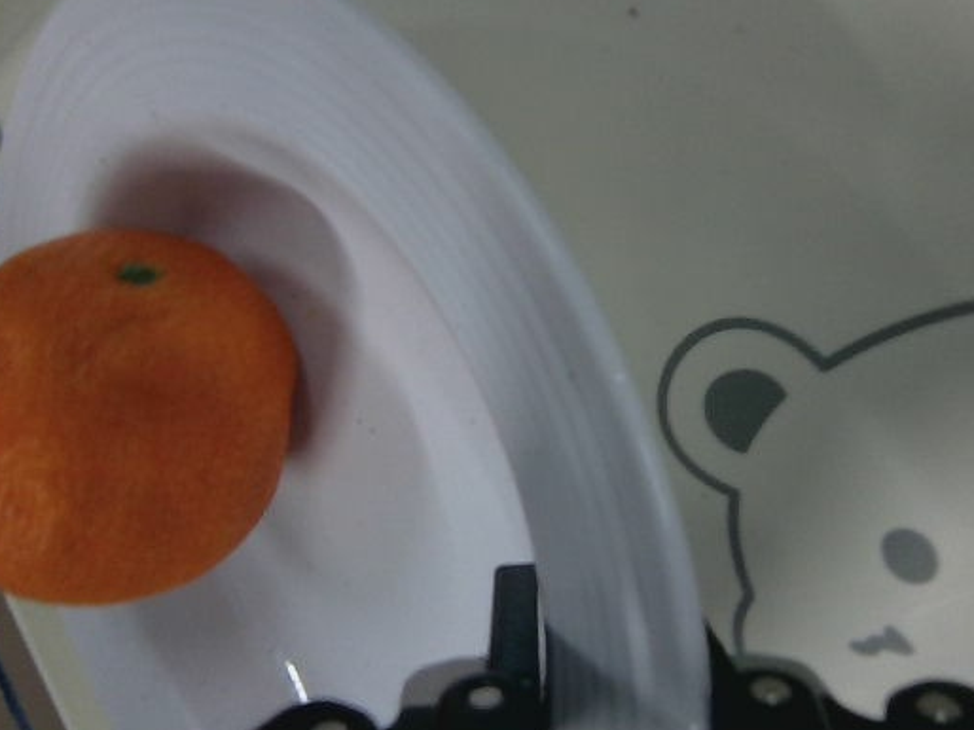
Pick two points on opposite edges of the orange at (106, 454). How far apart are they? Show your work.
Real size ≈ 6.8 cm
Opposite edges: (91, 604), (130, 230)
Size in the image = √((130 − 91)² + (604 − 230)²) = 376 px
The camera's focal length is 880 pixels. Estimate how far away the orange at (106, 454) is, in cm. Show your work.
Distance from the camera = focal length × real size / size in the image = 880 × 6.8 / 376 = 15.9 cm
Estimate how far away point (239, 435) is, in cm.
16.3
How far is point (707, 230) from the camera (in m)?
0.160
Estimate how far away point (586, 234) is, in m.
0.172
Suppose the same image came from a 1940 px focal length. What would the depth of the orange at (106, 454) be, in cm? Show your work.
Distance from the camera = focal length × real size / size in the image = 1940 × 6.8 / 376 = 35.1 cm
